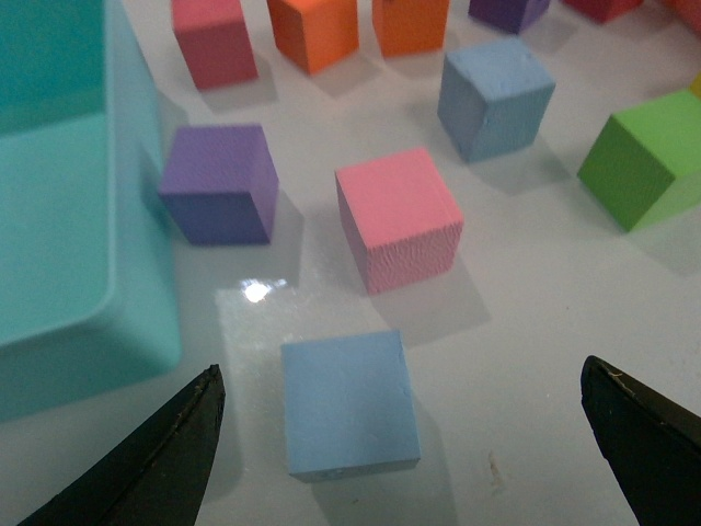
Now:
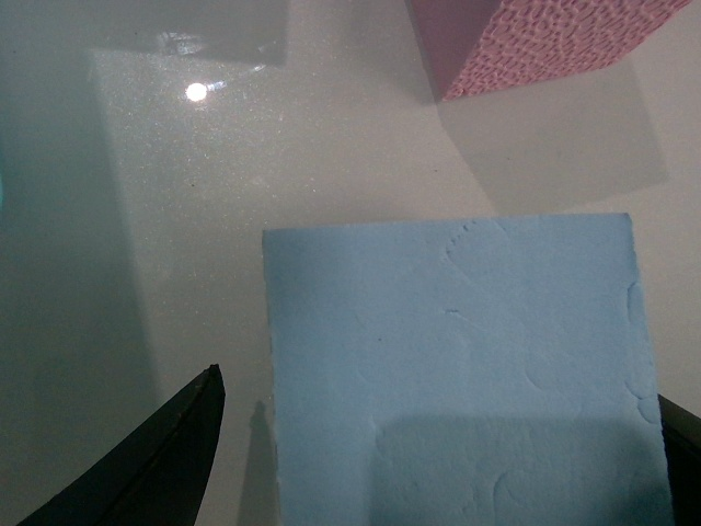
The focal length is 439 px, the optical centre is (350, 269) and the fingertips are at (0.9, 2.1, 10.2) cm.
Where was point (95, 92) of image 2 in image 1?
[217, 307]
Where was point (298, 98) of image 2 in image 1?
[304, 299]
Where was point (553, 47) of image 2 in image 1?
[408, 266]
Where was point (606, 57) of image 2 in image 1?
[440, 265]
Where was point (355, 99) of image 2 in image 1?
[330, 297]
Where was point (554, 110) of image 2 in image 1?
[428, 291]
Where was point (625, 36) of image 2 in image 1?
[443, 253]
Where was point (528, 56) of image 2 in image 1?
[399, 269]
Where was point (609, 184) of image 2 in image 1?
[460, 324]
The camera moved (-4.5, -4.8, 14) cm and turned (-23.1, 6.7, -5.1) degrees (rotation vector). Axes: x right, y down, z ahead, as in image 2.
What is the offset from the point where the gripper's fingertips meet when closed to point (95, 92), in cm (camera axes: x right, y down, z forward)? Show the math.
Match in image 1: (217, 307)
Lens distortion: small
Without the rotation = (217, 307) rotated by (23.1, -6.7, 5.1) degrees = (154, 106)
Shift in x = 154 - 95 = 59 px
Pixels from centre = 154 - 350 = -196 px
Depth = (focal length · move right - pixels from centre · move ahead) / shift = (439 · (-4.5) - (-196) · 14) / 59 = (-1975.5 - (-2744)) / 59 = 768.5 / 59 = 13.0 cm
Right of the camera = (x - centre x) · depth / focal length = (95 - 350) · 13.0 / 439 = -7.6 cm
Down from the camera = (y - centre y) · depth / focal length = (92 - 269) · 13.0 / 439 = -5.2 cm
Offset = (right, down, depth) - fingertips = (-7.6, -5.2, 13.0) - (0.9, 2.1, 10.2) = (-8.5, -7.3, 2.8) cm
Between the fingers? no
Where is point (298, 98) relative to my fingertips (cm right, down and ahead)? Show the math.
Match in image 1: (304, 299)
Lens distortion: small
Without the rotation = (304, 299) rotated by (23.1, -6.7, 5.1) degrees = (252, 108)
Shift in x = 252 - 298 = -46 px
Pixels from centre = 252 - 350 = -98 px
Depth = (focal length · move right - pixels from centre · move ahead) / shift = (439 · (-4.5) - (-98) · 14) / (-46) = (-1975.5 - (-1372)) / (-46) = -603.5 / (-46) = 13.1 cm
Right of the camera = (x - centre x) · depth / focal length = (298 - 350) · 13.1 / 439 = -1.6 cm
Down from the camera = (y - centre y) · depth / focal length = (98 - 269) · 13.1 / 439 = -5.1 cm
Offset = (right, down, depth) - fingertips = (-1.6, -5.1, 13.1) - (0.9, 2.1, 10.2) = (-2.5, -7.2, 2.9) cm
Between the fingers? no
